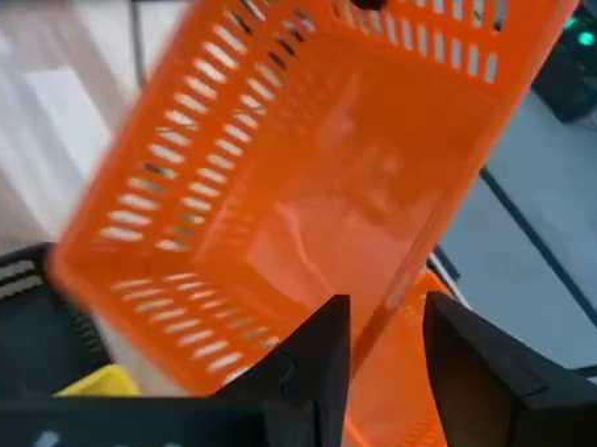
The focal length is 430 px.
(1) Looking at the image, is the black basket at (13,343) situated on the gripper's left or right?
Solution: left
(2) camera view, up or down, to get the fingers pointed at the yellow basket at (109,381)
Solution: down
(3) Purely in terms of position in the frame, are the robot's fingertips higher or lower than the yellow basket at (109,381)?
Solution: higher
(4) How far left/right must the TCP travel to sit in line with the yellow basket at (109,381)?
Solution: left: 18 centimetres
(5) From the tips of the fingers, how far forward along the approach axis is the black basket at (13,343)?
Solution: 18 centimetres
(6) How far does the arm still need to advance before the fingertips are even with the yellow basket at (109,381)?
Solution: 15 centimetres
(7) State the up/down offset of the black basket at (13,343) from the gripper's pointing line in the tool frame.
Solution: down: 14 centimetres
